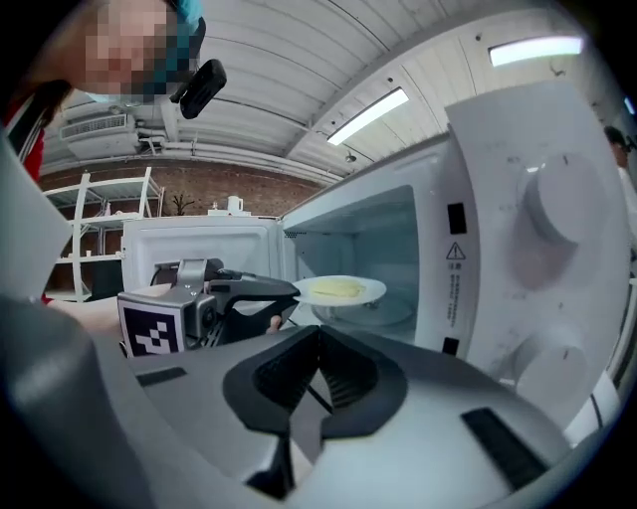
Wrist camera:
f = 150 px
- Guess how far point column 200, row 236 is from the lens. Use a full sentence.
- The distance from the camera to point column 200, row 236 is 24cm.
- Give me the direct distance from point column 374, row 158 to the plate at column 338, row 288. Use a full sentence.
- A straight line from point column 374, row 158 to the plate at column 338, row 288 would be 326cm long.
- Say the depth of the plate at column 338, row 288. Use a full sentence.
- The distance between the camera and the plate at column 338, row 288 comes out to 21cm.
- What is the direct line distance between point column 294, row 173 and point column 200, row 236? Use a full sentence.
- In the real scene, point column 294, row 173 and point column 200, row 236 are separated by 271cm, point to point.
